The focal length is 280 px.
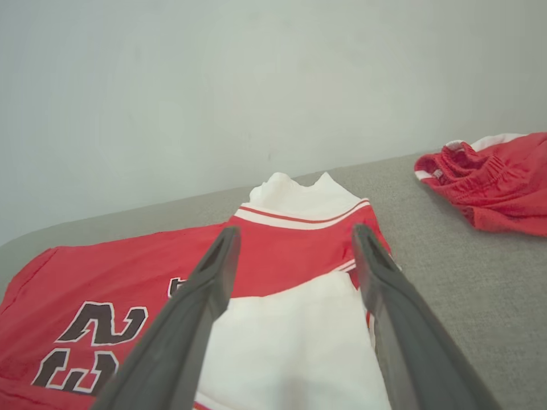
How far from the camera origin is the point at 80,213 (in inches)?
29.70

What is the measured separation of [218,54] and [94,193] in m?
0.45

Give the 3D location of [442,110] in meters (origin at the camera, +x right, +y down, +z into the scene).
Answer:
(0.325, -0.185, 0.519)

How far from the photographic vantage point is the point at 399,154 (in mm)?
567

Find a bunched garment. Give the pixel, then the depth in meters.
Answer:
(539,182), 0.212 meters

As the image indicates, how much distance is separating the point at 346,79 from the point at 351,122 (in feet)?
0.26

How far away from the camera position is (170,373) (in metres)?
0.06

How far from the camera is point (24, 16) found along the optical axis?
57.0cm

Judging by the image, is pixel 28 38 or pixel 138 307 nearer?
pixel 138 307

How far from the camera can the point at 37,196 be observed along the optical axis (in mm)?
751

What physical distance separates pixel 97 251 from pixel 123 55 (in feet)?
1.30

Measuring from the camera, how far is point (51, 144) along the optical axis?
2.233ft

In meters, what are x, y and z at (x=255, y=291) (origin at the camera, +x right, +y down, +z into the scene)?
(-0.015, 0.071, 0.227)

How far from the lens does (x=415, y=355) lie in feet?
0.19

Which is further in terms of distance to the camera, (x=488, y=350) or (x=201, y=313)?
(x=488, y=350)

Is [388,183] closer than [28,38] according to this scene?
Yes

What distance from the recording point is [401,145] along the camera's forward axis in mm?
559

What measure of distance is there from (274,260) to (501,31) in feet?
1.84
